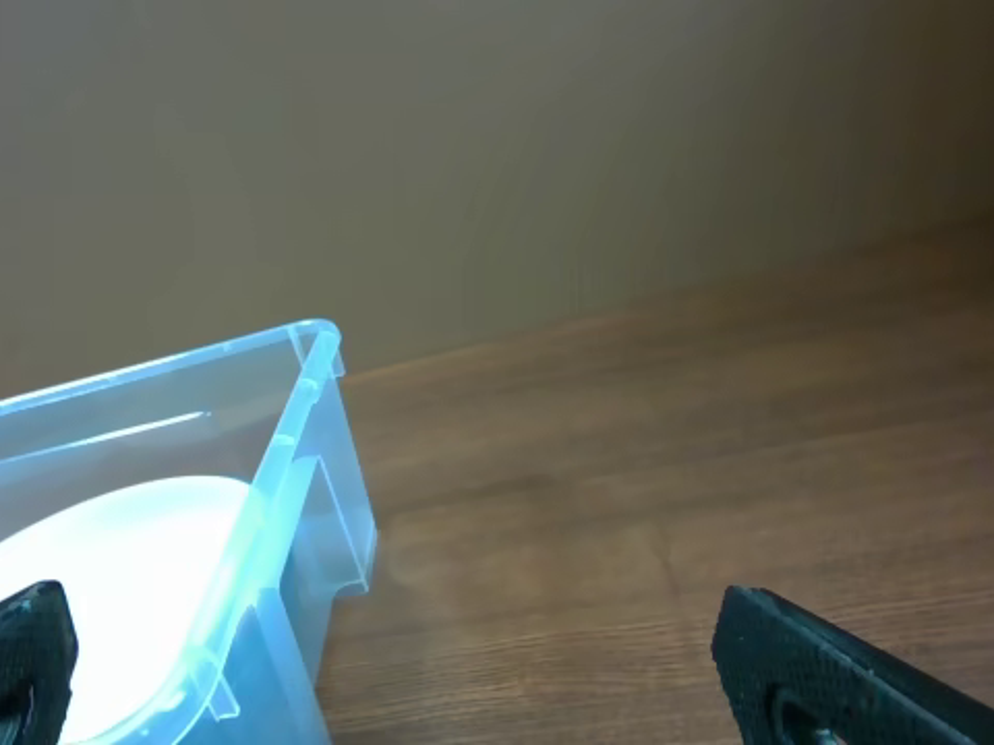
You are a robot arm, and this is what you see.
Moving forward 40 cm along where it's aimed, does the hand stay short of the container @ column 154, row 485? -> No
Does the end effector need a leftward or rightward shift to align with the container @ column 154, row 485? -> Left!
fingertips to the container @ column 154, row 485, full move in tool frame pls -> Left 15.5 cm, down 15.7 cm, forward 26.1 cm
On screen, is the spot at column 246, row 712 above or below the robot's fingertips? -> Below
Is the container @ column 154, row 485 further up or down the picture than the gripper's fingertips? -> Up
